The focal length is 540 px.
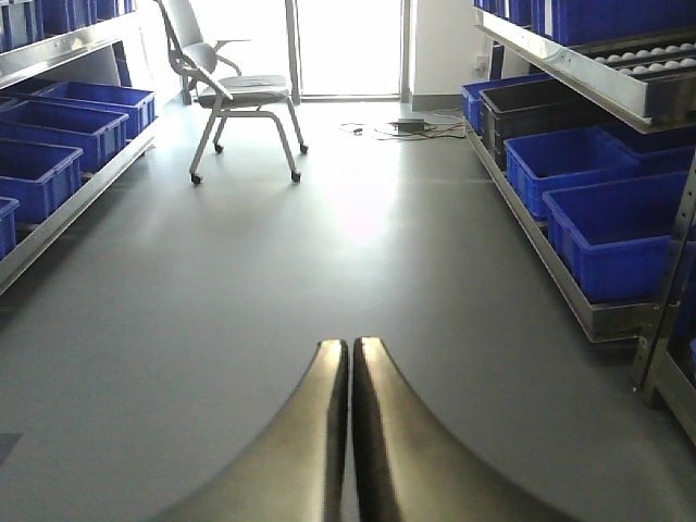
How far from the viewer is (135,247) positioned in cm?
218.6

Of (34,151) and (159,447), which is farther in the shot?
(34,151)

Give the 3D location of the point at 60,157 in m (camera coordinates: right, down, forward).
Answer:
(-1.093, -0.332, 2.079)

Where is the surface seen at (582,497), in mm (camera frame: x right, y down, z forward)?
(485, 523, 1118)

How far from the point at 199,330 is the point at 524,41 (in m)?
1.429

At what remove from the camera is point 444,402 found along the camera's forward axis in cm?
137.2

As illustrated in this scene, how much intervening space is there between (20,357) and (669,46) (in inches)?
79.56

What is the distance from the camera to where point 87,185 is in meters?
2.199

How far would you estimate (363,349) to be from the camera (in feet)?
0.379

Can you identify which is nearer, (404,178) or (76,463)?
(76,463)

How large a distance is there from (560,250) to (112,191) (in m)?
2.129

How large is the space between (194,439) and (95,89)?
7.402 ft

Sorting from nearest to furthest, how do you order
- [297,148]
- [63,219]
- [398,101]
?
[63,219]
[297,148]
[398,101]

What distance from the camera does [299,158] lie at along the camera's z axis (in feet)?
9.996

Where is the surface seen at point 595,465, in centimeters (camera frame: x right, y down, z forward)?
(54.3, 48.6, 118.6)

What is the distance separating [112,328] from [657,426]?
1.537 meters

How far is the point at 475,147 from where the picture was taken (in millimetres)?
2651

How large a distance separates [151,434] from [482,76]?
10.645 ft

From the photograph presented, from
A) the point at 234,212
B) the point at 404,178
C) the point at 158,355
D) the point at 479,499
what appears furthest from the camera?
the point at 404,178

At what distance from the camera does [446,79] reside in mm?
3777

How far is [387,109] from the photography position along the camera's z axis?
3.858 m

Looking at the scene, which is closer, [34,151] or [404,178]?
[34,151]

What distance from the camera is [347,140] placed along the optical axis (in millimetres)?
3289
